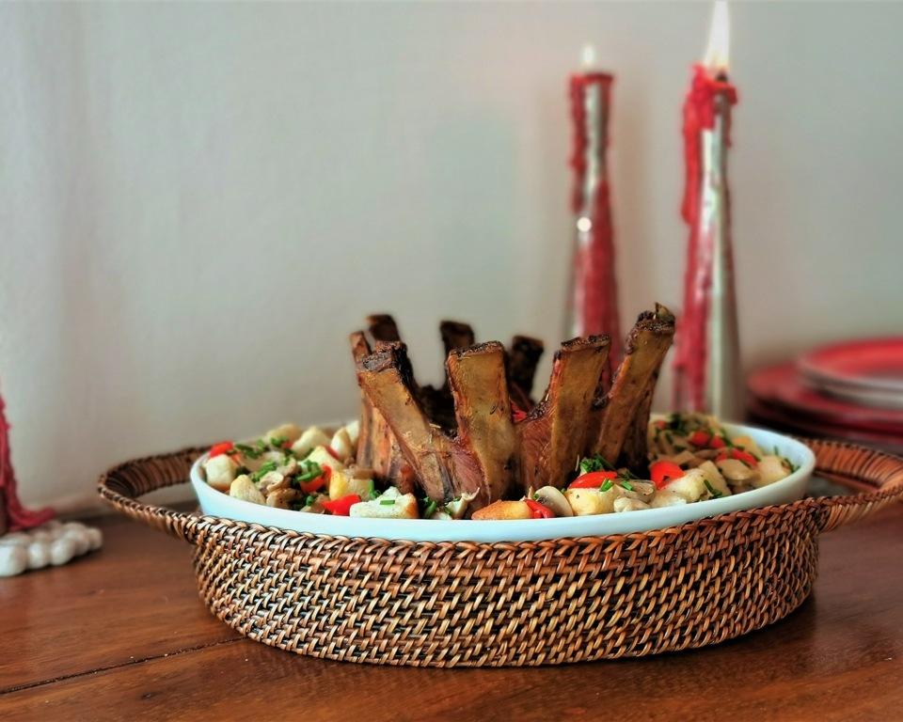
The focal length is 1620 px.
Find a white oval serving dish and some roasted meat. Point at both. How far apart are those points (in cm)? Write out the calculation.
White oval serving dish: pixel (520, 527), depth ≈ 85.8 cm
Roasted meat: pixel (418, 428), depth ≈ 92.4 cm
Gap across the image ≈ 7.5 cm
Depth gap = 92.4 - 85.8 = 6.6 cm
Total distance = √(gap across the image² + depth gap²) = √(7.5² + 6.6²) = 10.0 cm
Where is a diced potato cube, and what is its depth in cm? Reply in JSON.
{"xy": [387, 508], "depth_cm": 89.7}
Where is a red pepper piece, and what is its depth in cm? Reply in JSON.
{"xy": [593, 479], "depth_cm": 91.3}
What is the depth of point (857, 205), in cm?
167.4
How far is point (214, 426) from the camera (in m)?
1.28
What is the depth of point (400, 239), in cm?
136.4
